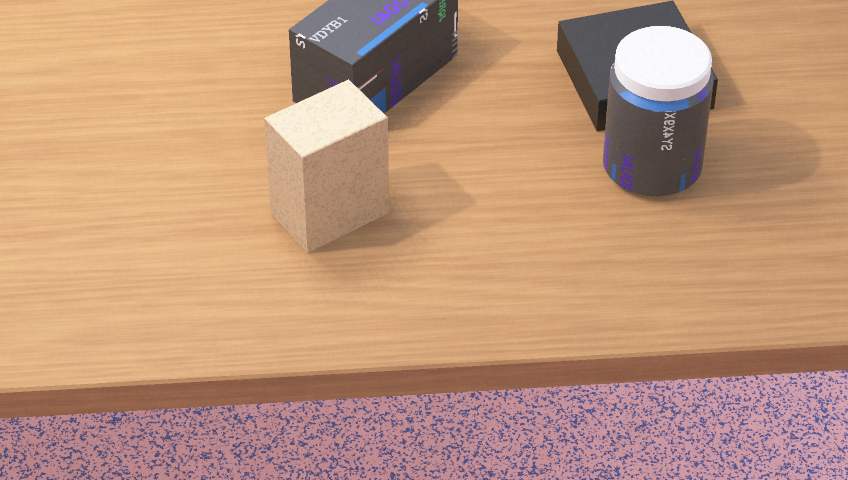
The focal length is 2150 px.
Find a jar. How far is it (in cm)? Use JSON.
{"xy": [658, 111], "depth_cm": 147.8}
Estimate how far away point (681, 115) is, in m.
1.482
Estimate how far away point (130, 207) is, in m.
1.535
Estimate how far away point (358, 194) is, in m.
1.497
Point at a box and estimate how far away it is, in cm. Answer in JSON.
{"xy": [328, 165], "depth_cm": 145.8}
